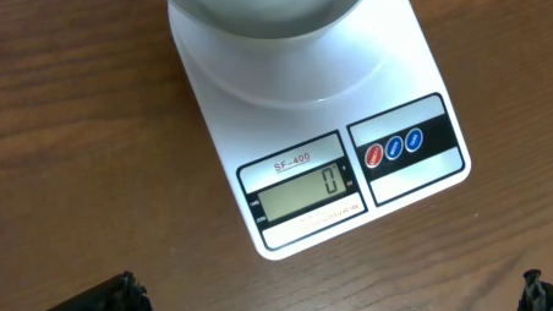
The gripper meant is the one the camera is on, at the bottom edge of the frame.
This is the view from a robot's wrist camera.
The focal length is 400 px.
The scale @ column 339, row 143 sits 10 in from the camera.
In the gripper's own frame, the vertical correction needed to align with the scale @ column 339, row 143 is 1 in down.
